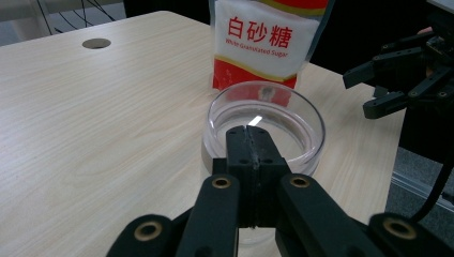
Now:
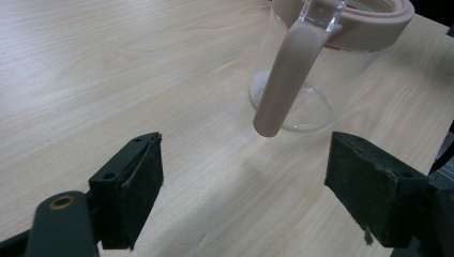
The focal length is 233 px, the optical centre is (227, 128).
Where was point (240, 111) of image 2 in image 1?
hidden
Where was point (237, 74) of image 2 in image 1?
[188, 184]
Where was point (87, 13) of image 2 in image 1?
[33, 134]
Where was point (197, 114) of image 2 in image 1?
hidden
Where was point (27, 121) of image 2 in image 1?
out of view
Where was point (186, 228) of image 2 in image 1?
out of view
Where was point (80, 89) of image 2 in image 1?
[22, 241]
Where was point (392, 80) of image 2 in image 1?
[332, 159]
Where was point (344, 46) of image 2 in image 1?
hidden
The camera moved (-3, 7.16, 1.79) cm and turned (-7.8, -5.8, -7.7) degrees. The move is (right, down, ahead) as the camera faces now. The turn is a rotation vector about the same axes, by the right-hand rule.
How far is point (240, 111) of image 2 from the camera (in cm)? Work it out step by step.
In image 1: hidden, so can't triangulate
Depth by eye ≈ 19.3 cm
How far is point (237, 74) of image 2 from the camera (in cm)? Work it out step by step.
In image 1: (188, 184)
Lens distortion: small
With the camera's turn undone = (188, 184) rotated by (7.8, 5.8, 7.7) degrees = (208, 147)
Shift in y = 147 - 74 = 73 px
Pixels from centre = 147 - 128 = 19 px
Depth = (focal length × move down - pixels from centre × move ahead) / shift = (233 × 7.16 - 19 × 1.79) / 73 = (1668.28 - 34.01) / 73 = 1634.27 / 73 = 22.4 cm
